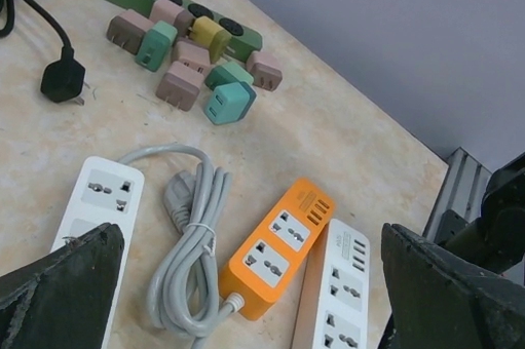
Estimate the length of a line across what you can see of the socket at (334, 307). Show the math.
True size ~ 5.9 cm
Edges: (298, 306), (367, 308)
Apparent size = sqrt((367 - 298)**2 + (308 - 306)**2) = 69 px
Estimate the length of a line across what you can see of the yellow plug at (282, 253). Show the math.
True size ~ 4.8 cm
Edges: (255, 230), (299, 267)
Apparent size = sqrt((299 - 255)**2 + (267 - 230)**2) = 57 px
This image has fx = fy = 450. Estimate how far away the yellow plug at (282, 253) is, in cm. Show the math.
Depth = focal length * true size / apparent size = 450 * 4.8 / 57 = 37.9 cm
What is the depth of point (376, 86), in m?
0.802
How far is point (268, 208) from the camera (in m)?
0.451
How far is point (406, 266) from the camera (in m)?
0.125
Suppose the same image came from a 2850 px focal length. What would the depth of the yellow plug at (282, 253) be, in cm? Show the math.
Depth = focal length * true size / apparent size = 2850 * 4.8 / 57 = 240.0 cm
